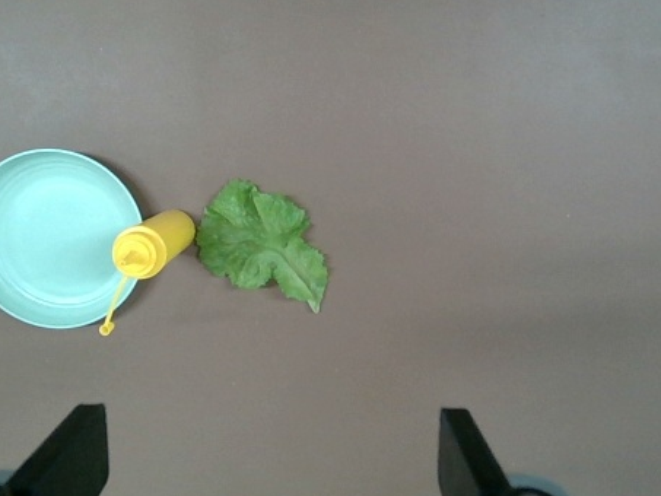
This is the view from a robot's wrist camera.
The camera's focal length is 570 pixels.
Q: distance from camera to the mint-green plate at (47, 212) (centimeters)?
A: about 62.4 cm
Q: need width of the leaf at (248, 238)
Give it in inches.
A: about 5.6 in
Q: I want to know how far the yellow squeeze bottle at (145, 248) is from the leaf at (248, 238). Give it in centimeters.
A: about 16.0 cm
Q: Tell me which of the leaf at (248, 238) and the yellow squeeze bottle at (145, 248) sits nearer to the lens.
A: the yellow squeeze bottle
